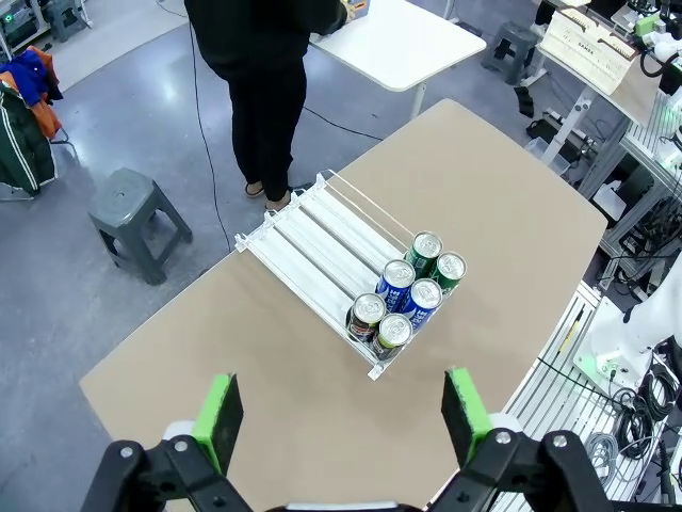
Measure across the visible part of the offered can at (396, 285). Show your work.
Real size ≈ 4.6 cm
Edges: (381, 277), (406, 291)
Apparent size = sqrt((406 - 381)^2 + (291 - 277)^2) = 29 px
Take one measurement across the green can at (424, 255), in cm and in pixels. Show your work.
Real size ≈ 4.6 cm
Edges: (410, 248), (434, 261)
Apparent size = sqrt((434 - 410)^2 + (261 - 248)^2) = 27 px
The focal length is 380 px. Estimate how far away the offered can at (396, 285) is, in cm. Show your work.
Depth = focal length * real size / apparent size = 380 * 4.6 / 29 = 60.3 cm
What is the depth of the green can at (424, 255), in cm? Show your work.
Depth = focal length * real size / apparent size = 380 * 4.6 / 27 = 64.7 cm
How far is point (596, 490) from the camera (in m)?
0.070
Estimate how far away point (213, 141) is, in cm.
209.5
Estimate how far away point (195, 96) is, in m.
2.278
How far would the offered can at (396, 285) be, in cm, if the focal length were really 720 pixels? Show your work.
Depth = focal length * real size / apparent size = 720 * 4.6 / 29 = 114.2 cm
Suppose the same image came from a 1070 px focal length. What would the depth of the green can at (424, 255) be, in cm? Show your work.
Depth = focal length * real size / apparent size = 1070 * 4.6 / 27 = 182.3 cm
